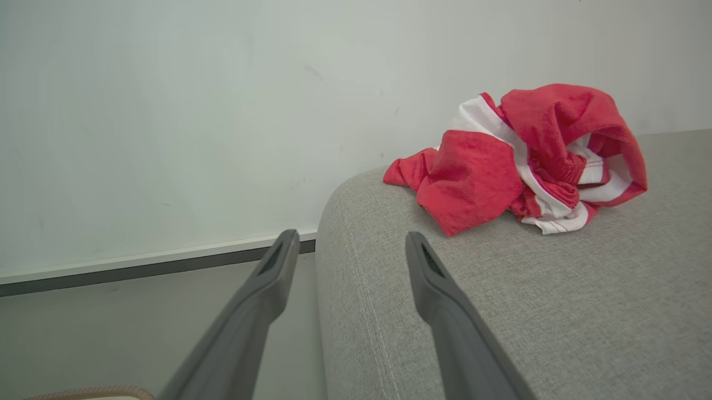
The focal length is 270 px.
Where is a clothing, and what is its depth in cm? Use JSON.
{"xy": [537, 156], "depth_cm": 20.1}
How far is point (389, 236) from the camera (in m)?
0.250
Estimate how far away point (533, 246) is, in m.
0.202
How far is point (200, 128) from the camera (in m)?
0.511
